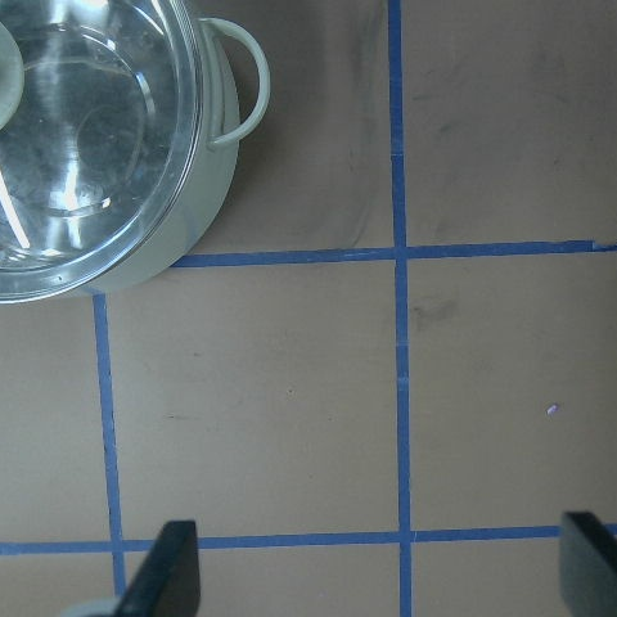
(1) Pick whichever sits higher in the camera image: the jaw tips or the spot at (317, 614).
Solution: The jaw tips.
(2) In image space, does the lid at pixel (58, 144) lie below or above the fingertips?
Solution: Above.
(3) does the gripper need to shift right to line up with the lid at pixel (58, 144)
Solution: Nope.
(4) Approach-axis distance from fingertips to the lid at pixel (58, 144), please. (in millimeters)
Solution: 202
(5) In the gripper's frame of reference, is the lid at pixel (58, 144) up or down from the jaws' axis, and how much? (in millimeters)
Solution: up by 137
